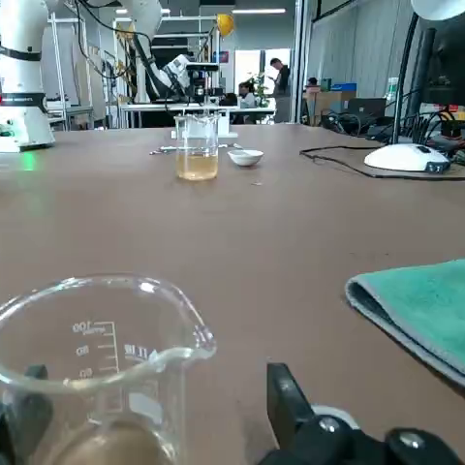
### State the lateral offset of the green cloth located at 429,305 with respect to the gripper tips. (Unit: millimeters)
155 mm right

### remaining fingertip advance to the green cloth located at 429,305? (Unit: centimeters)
about 6.5 cm

